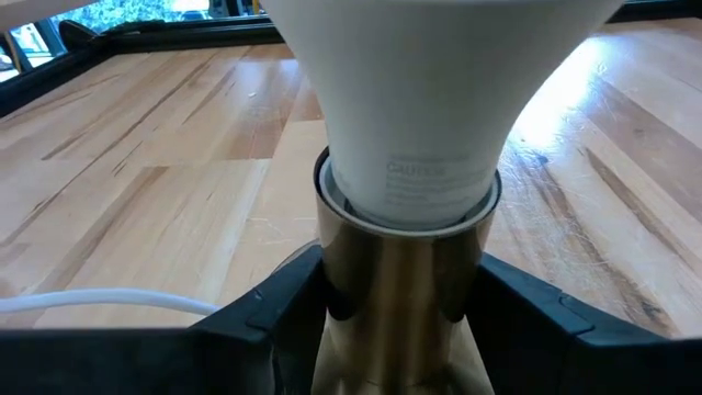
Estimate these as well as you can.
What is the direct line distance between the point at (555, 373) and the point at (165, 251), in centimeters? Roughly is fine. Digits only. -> 17
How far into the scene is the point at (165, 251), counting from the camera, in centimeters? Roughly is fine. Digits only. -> 17
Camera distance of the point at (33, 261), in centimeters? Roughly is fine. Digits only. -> 17
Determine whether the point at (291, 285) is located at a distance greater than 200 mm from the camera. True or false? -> false
